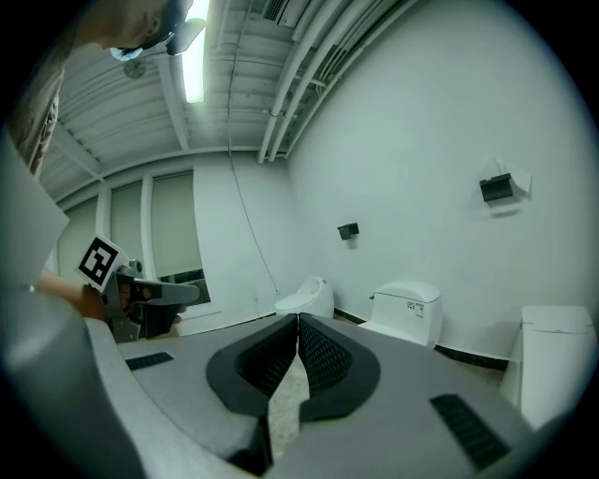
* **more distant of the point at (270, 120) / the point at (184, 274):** point at (184, 274)
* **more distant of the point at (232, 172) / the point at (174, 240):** point at (232, 172)
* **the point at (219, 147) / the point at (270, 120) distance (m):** 0.99
